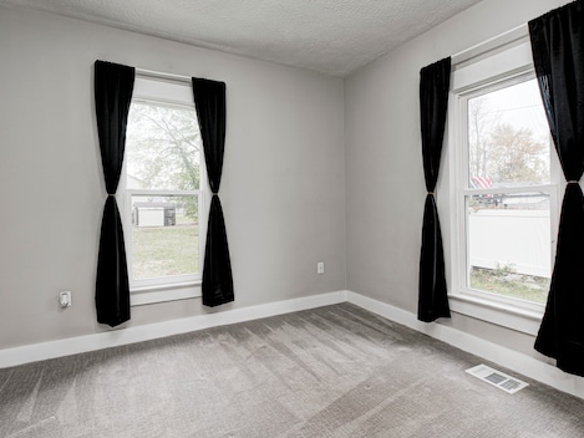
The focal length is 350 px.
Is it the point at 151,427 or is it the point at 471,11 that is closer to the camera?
the point at 151,427

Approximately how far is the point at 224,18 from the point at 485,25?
6.74 feet

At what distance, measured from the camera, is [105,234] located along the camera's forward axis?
9.49 ft

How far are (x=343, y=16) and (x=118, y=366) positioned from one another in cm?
330

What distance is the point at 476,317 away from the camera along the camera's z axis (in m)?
2.87

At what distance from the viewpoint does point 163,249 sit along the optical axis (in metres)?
3.32

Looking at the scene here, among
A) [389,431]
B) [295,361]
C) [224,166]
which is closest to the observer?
[389,431]

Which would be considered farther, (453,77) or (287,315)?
(287,315)

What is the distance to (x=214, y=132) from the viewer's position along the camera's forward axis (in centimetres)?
340

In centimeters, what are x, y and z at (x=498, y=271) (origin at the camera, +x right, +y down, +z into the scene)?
(161, 41, 282)

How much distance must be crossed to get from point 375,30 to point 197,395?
10.6 ft

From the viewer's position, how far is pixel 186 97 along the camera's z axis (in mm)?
3314

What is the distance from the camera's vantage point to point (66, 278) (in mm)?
2854

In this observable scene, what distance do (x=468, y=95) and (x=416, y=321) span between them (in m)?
2.07

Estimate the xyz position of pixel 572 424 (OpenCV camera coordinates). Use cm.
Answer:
(152, 111, 199)

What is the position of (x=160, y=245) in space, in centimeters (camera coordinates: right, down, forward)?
(-125, 25, 330)

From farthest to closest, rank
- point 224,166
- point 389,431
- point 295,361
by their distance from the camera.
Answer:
point 224,166, point 295,361, point 389,431

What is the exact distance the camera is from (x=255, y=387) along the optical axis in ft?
7.77

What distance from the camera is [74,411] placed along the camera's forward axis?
2091 millimetres

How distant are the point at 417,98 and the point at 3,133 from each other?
11.4ft

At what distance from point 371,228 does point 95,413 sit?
2.95m

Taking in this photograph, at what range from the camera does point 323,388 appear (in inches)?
92.6

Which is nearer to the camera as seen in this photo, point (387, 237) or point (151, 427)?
point (151, 427)
